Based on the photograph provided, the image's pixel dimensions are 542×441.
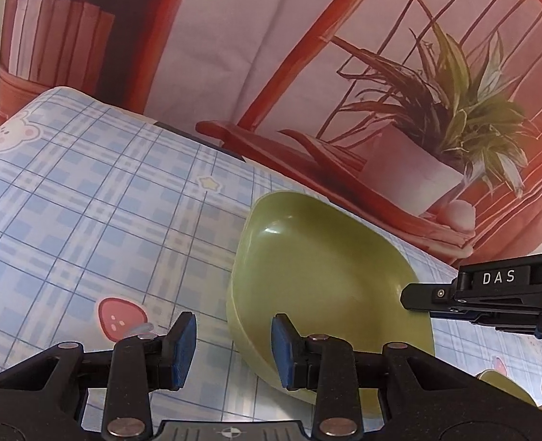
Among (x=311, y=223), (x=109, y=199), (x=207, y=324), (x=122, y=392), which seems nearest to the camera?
(x=122, y=392)

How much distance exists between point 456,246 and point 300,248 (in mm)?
404

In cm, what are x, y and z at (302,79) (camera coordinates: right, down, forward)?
(3.6, -14.7, 36.0)

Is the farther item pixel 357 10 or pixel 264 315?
pixel 357 10

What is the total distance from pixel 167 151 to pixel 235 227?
88 mm

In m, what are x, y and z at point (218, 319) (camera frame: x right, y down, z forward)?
(-0.028, 0.055, 0.194)

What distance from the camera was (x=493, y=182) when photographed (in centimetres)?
43.8

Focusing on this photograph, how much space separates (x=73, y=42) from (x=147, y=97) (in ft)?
0.35

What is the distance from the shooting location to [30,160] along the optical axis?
20.0 centimetres

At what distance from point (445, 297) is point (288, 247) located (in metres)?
0.11

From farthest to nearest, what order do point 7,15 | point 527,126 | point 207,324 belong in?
point 527,126 > point 7,15 > point 207,324

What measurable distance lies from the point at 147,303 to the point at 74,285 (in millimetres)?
40

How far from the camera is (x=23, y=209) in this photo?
0.17m

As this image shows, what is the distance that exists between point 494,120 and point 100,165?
0.43 meters

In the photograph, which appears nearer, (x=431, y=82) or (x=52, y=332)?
(x=52, y=332)

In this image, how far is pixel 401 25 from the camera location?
30.8cm

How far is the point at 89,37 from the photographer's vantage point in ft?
1.01

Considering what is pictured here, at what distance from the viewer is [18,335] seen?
0.13 meters

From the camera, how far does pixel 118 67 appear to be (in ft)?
1.10

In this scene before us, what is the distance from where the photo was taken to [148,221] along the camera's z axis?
21.7 centimetres

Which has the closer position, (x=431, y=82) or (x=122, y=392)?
(x=122, y=392)

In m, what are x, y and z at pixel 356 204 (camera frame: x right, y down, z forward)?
(0.112, -0.021, 0.464)

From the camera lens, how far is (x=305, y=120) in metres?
0.40
